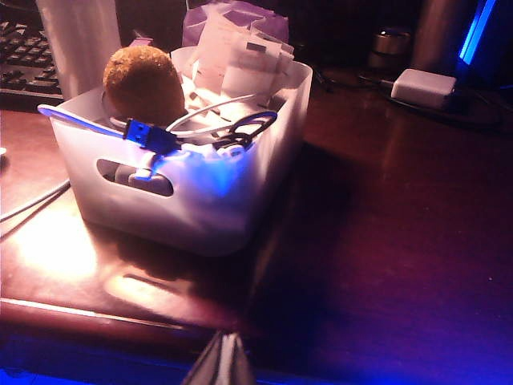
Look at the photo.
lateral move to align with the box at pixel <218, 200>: Left by 2.2 cm
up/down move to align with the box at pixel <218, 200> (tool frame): Down by 4.1 cm
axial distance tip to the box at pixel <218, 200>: 14.2 cm
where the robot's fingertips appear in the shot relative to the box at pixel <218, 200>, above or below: Below
